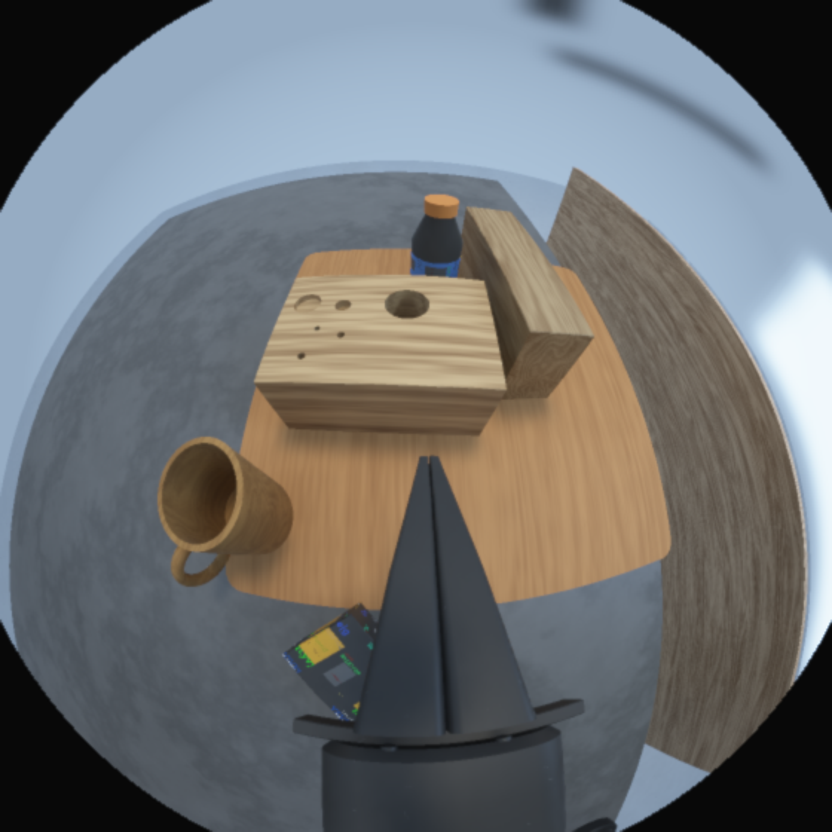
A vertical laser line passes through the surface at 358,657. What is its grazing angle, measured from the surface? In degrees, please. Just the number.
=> 90
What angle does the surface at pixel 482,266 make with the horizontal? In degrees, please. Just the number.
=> 90
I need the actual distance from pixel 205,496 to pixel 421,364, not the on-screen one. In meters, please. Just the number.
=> 0.195
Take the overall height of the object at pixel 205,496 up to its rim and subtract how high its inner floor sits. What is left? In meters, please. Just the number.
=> 0.081
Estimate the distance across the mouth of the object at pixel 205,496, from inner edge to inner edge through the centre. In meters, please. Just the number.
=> 0.064
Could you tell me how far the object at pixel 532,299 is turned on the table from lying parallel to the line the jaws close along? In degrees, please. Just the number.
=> 86
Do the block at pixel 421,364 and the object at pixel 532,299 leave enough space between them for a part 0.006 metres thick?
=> Yes
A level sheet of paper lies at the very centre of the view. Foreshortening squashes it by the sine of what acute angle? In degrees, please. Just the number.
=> 63
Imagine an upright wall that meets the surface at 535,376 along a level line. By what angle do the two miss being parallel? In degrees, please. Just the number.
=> 0
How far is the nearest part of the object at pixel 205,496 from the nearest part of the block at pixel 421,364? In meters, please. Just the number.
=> 0.048
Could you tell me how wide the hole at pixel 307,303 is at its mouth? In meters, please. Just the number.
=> 0.024
